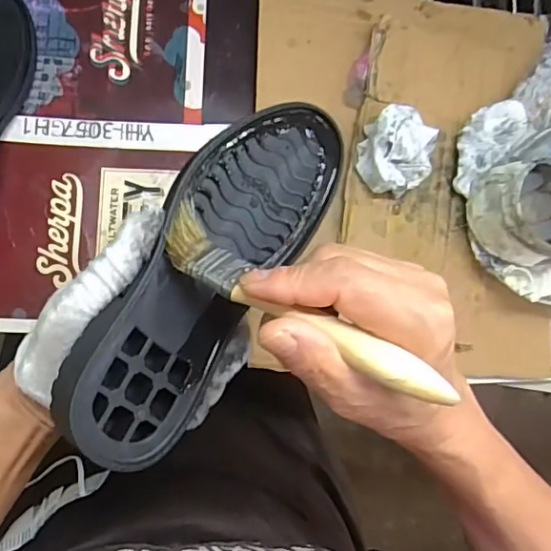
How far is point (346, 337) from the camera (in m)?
0.223
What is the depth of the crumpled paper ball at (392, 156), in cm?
41.1
